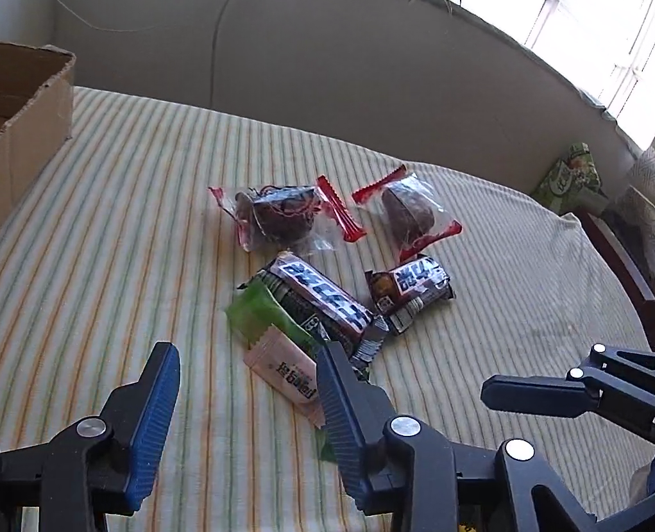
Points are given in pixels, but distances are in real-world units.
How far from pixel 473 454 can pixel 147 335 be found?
14.2 centimetres

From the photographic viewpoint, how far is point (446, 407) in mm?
205

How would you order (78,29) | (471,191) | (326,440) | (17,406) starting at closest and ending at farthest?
(17,406)
(326,440)
(471,191)
(78,29)

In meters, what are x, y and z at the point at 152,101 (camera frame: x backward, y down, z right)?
(-0.298, -0.145, -0.148)

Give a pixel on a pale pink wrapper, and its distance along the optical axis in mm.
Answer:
[282, 370], 171 mm

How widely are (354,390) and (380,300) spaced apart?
135 mm

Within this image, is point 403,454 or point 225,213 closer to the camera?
point 403,454

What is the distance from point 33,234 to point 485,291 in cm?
31.3

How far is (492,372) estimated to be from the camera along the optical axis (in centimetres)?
24.2

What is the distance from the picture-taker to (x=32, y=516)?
0.292 ft

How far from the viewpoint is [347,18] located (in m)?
0.576

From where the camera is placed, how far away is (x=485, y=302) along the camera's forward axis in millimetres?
291

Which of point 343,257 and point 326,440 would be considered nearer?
point 326,440

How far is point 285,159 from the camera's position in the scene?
1.015 feet

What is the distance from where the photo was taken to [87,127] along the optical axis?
9.64 inches

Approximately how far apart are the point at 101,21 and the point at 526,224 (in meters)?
0.697

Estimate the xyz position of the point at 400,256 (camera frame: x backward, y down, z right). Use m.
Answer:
(-0.272, -0.006, 0.051)

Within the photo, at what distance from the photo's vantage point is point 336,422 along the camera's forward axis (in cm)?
9.2
